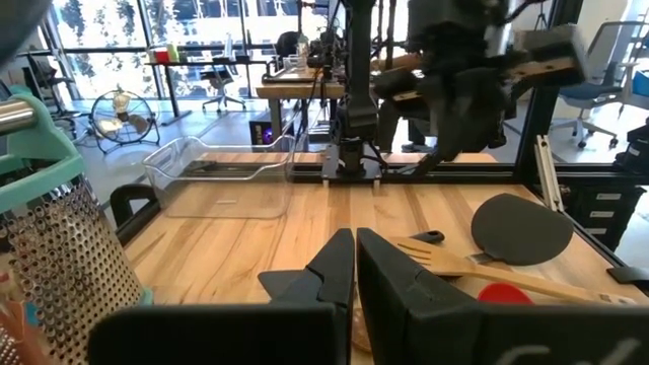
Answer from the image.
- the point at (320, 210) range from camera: 0.610 m.
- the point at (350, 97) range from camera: 0.619 m.
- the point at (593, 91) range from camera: 3.101 m.
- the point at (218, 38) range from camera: 3.826 m.
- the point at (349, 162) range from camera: 0.695 m.
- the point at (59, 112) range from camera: 3.789 m.
